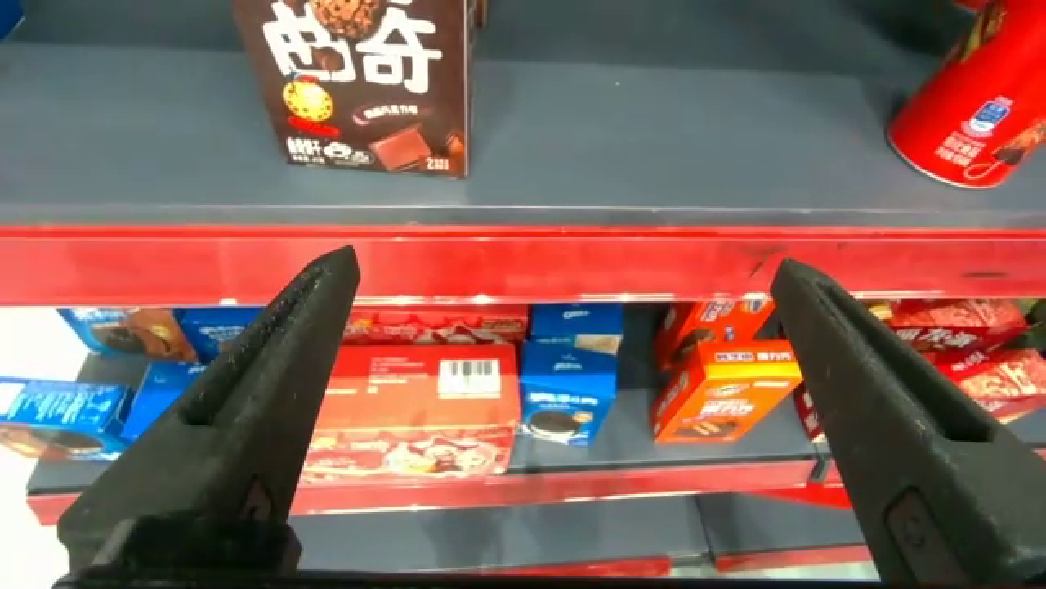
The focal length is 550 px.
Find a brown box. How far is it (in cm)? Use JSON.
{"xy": [353, 82], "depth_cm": 22.2}
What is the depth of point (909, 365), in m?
0.09
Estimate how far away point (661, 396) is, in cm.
62.6
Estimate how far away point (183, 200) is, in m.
0.25
